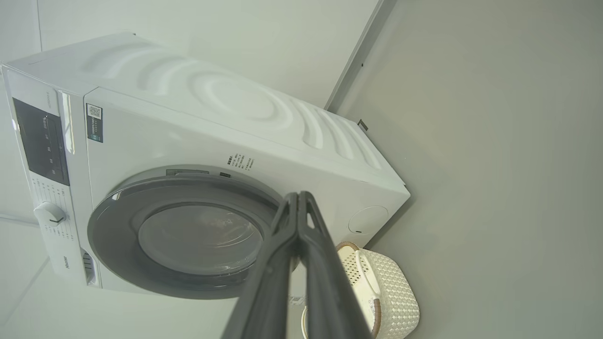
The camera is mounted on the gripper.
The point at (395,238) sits 61.3 cm from the camera.
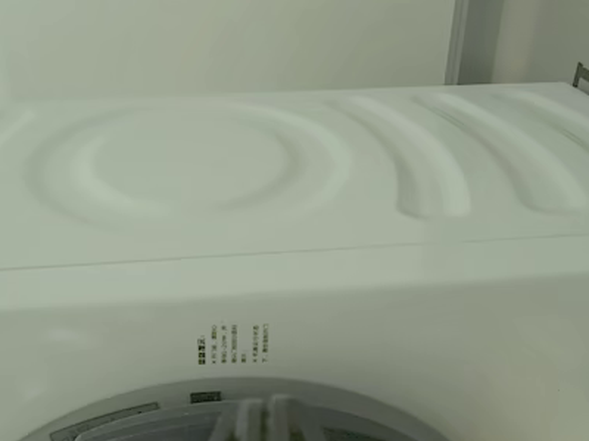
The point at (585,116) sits 76.7 cm from the camera.
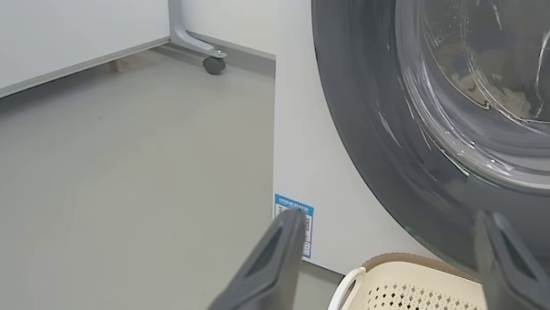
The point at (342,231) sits 64.7 cm from the camera.
